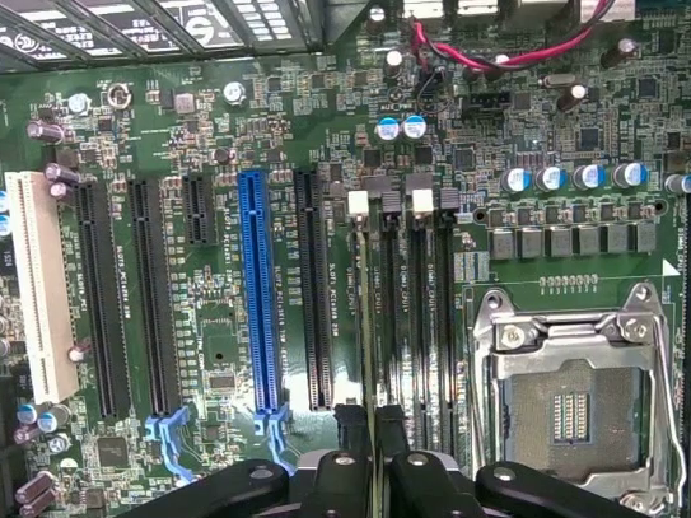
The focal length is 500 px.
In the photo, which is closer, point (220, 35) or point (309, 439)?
point (220, 35)

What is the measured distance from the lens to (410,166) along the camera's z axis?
187 mm

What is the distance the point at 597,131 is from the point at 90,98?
188mm

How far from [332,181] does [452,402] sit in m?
0.097

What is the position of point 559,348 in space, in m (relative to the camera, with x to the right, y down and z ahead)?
(0.079, 0.033, 0.183)

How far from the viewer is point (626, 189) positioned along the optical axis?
184mm

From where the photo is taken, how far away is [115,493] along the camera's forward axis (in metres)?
0.204

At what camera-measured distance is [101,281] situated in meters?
0.192

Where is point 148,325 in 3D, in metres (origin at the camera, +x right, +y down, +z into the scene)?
(-0.077, 0.026, 0.194)

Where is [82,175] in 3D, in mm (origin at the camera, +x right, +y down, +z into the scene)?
(-100, -32, 190)

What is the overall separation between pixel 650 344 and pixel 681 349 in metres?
0.017

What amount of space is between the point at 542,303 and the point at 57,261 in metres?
0.185

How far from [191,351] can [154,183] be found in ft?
0.217

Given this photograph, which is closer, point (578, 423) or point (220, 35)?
point (220, 35)

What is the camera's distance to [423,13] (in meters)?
0.167

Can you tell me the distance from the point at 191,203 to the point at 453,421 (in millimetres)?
130

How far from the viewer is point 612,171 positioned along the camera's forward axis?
0.184 m

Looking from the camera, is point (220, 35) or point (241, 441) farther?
point (241, 441)

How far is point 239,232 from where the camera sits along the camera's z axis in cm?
19.1

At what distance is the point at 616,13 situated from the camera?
0.498ft

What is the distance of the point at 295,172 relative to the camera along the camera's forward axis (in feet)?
0.600
